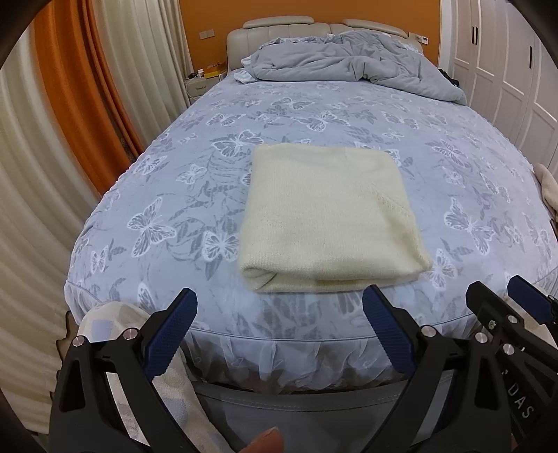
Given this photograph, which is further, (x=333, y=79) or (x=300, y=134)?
(x=333, y=79)

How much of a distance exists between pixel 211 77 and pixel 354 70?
132.4cm

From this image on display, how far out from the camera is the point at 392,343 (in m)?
0.074

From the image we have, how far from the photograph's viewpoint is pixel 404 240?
0.232 metres

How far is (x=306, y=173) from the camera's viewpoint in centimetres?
29.4

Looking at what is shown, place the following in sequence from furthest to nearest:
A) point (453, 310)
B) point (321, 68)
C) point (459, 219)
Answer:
1. point (321, 68)
2. point (459, 219)
3. point (453, 310)

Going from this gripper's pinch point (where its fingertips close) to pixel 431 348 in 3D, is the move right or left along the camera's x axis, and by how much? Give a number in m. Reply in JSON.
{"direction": "right", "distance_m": 0.057}

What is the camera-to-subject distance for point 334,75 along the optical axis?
939 millimetres

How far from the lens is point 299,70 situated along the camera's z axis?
3.106ft

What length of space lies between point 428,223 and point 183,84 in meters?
2.192

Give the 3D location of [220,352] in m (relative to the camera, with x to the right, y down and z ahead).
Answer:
(-0.080, 0.173, 0.253)

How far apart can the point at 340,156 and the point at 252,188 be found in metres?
0.163

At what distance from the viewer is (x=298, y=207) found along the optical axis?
0.836ft

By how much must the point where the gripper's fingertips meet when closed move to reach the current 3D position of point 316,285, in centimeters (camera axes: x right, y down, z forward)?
(4.6, 3.5, 11.9)

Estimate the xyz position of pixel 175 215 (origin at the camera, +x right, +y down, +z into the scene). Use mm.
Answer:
(-193, -21, 371)

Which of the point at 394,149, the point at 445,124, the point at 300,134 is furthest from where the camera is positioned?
the point at 445,124

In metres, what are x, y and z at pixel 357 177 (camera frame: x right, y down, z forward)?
(0.117, -0.073, 0.296)

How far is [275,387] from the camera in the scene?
26.6 centimetres

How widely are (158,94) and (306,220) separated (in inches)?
70.10

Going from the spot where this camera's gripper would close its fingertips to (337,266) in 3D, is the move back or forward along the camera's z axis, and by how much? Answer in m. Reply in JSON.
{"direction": "forward", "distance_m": 0.093}

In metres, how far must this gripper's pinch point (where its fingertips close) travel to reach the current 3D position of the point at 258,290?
0.140

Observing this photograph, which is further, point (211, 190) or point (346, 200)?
point (211, 190)

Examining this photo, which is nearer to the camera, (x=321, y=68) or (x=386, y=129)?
(x=386, y=129)

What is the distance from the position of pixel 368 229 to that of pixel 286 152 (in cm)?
19.4

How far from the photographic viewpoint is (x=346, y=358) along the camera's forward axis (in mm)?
233

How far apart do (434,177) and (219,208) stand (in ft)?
1.514

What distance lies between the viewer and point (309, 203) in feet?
0.852
